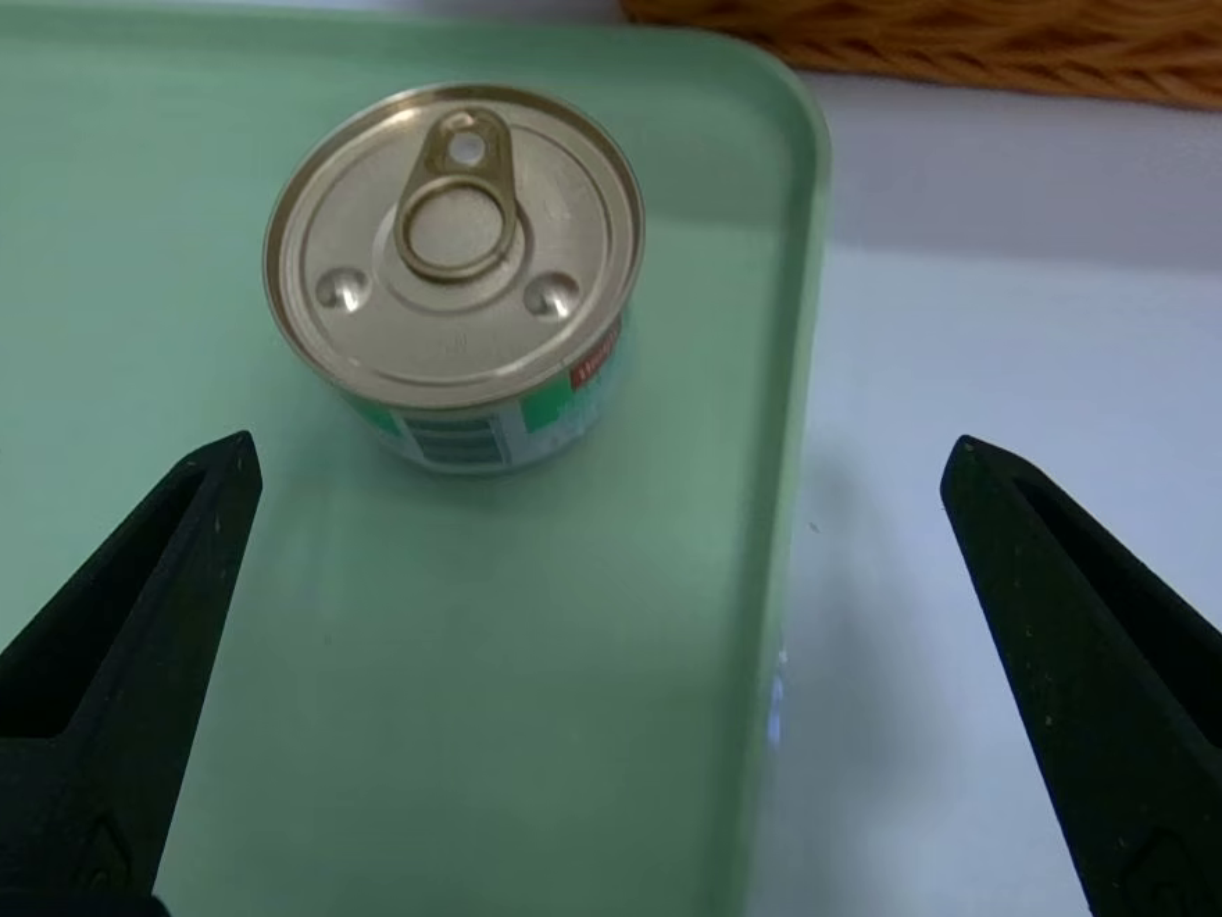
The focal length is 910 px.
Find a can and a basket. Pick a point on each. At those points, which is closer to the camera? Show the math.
Can: at (453, 234), depth ≈ 15.6 cm
Basket: at (1200, 53), depth ≈ 18.3 cm
Compare the depths: 15.6 < 18.3
Answer: can
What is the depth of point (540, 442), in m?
0.167
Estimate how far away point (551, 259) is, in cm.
15.3
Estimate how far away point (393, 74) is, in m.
0.228
